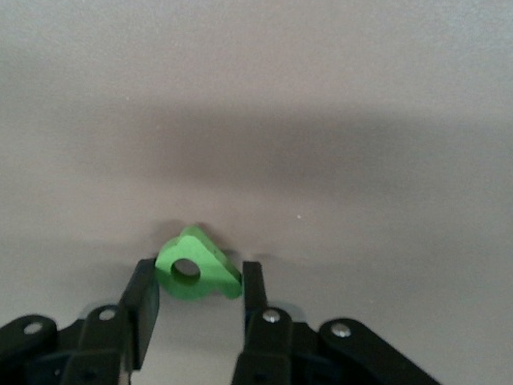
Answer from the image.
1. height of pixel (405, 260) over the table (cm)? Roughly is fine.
0
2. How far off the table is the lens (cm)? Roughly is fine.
15
